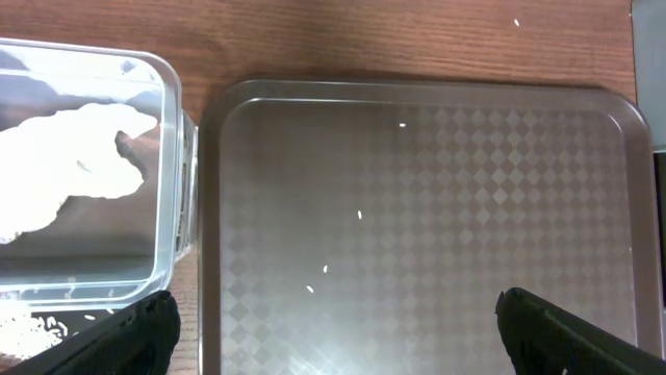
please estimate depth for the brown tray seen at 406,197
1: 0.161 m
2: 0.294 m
2: 0.294 m
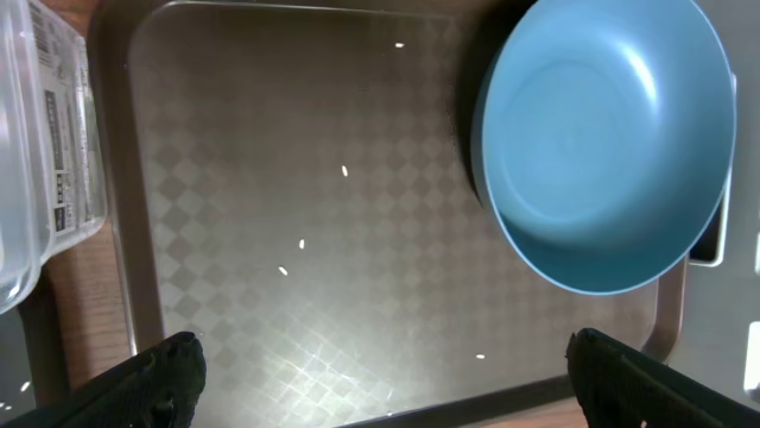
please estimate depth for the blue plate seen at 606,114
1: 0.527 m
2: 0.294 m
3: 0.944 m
2: 0.294 m
